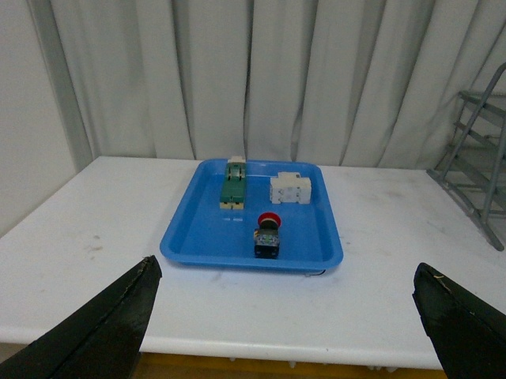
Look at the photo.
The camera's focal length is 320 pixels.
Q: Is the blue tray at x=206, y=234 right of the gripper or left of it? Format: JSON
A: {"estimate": "left"}
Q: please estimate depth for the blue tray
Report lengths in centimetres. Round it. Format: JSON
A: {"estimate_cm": 53}
